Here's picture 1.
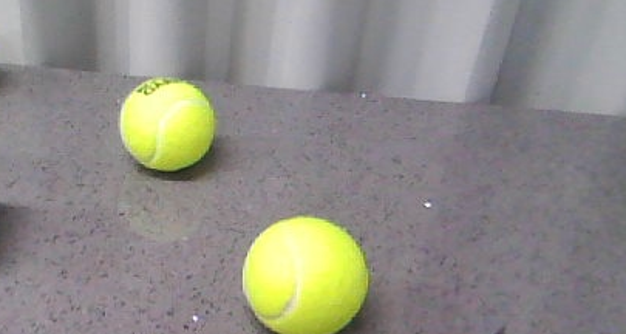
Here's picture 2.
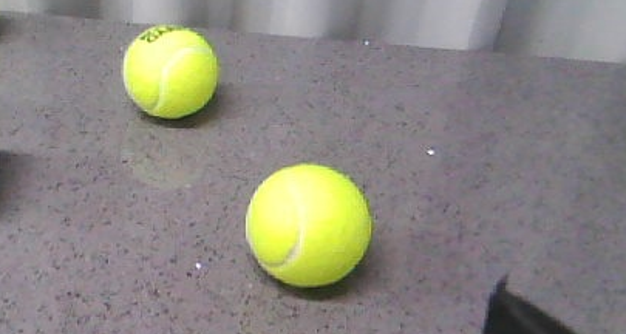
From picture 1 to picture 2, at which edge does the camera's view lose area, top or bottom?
top
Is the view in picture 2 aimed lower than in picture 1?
yes
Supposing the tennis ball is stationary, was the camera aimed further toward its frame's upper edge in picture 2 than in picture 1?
no
